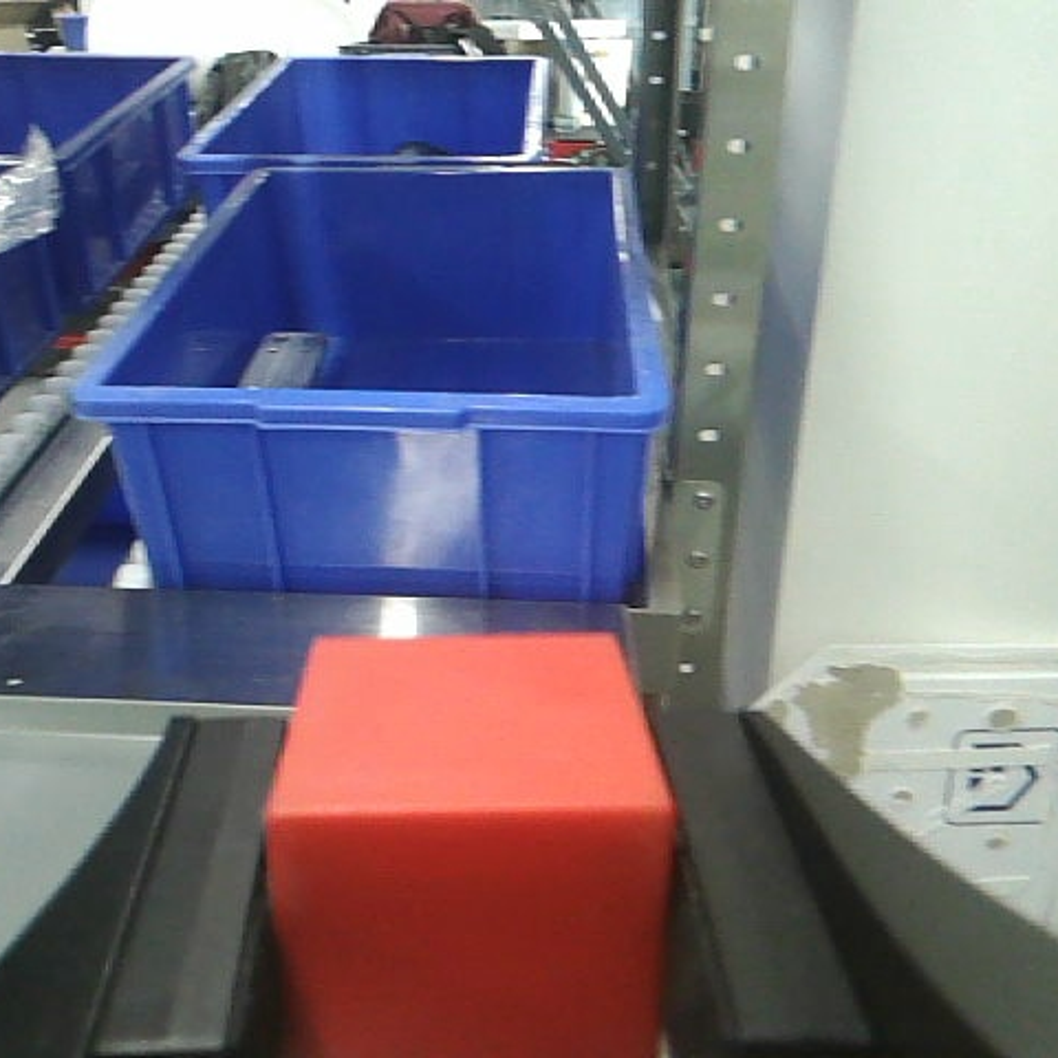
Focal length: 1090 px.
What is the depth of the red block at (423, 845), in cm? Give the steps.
Actual span: about 3.2 cm
Opposite edges: (265, 845), (675, 845)
Apparent span = 675 - 265 = 410 px
Depth = focal length * actual span / apparent span = 1090 * 3.2 / 410 = 8.5 cm
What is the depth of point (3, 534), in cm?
76.4
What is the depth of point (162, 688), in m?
0.604
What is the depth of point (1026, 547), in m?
0.895
